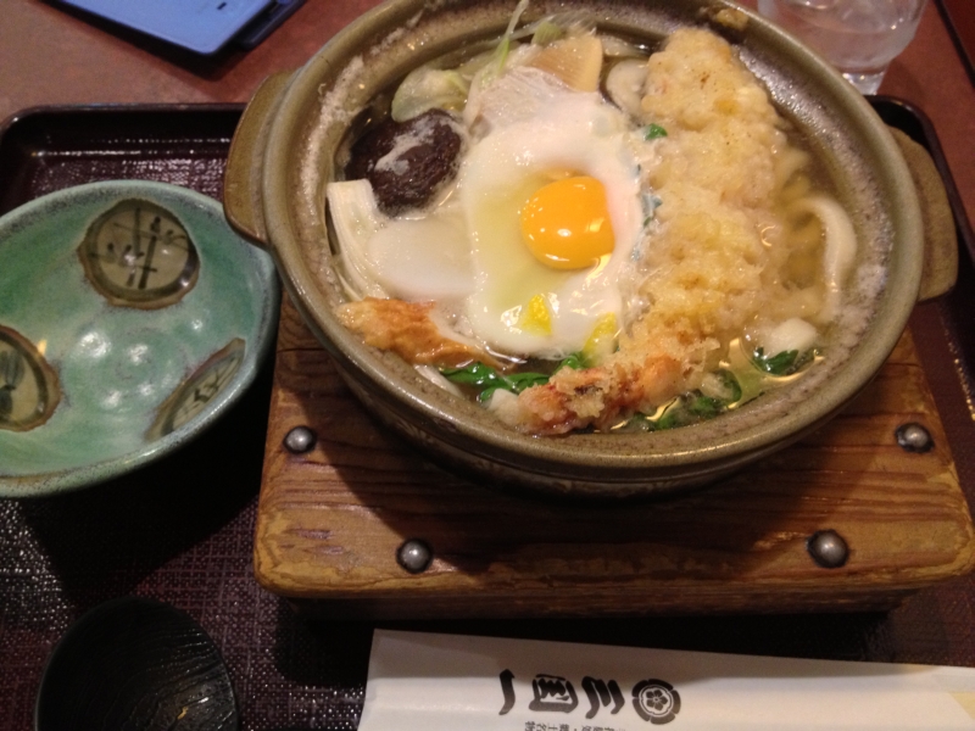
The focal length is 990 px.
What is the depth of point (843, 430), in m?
0.318
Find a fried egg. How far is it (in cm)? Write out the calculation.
Pixel: (550, 223)
Edges: (542, 357), (560, 89)
Apparent size = √((560 - 542)² + (357 - 89)²) = 269 px
Physical size ≈ 8.5 cm
Depth = focal length · physical size / apparent size = 990 · 8.5 / 269 = 31.3 cm
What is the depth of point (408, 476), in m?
0.310
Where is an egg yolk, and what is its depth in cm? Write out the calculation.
Pixel: (568, 223)
Edges: (552, 267), (586, 176)
Apparent size = √((586 - 552)² + (267 - 176)²) = 97 px
Physical size ≈ 3.1 cm
Depth = focal length · physical size / apparent size = 990 · 3.1 / 97 = 31.6 cm
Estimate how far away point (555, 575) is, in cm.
29.7
